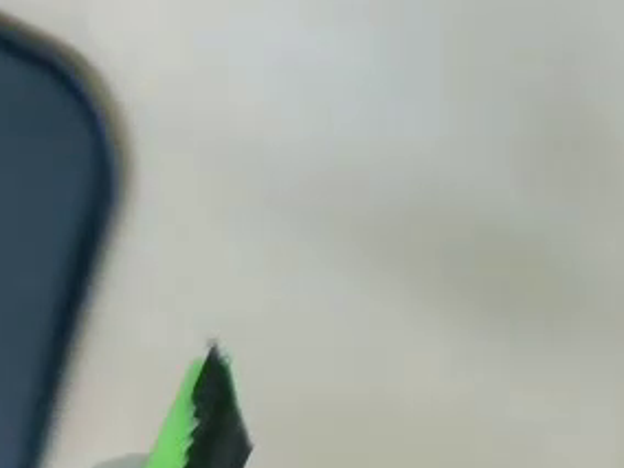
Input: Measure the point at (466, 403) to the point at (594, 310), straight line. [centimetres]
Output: 6.8 centimetres
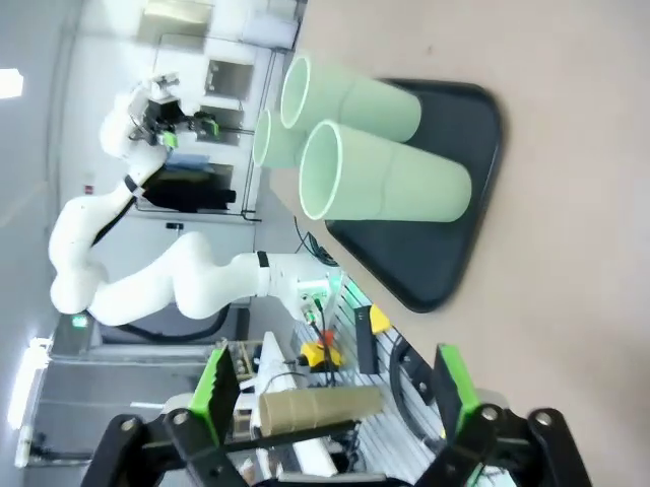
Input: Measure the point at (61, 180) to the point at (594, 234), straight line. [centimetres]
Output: 446.8 centimetres
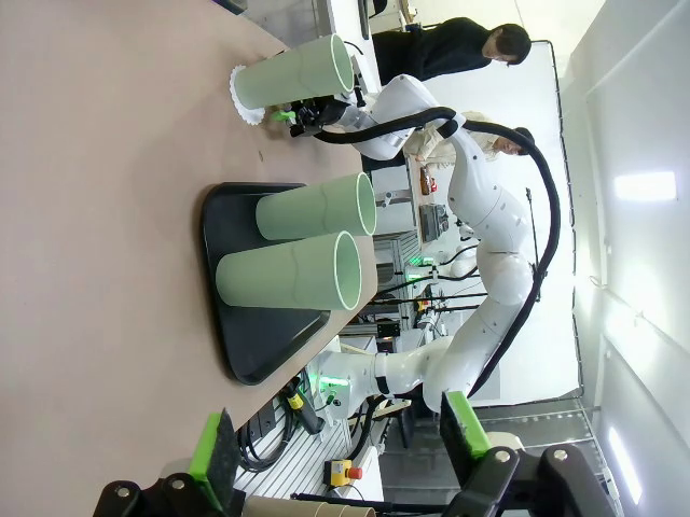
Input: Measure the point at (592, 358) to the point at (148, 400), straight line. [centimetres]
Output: 509.4 centimetres
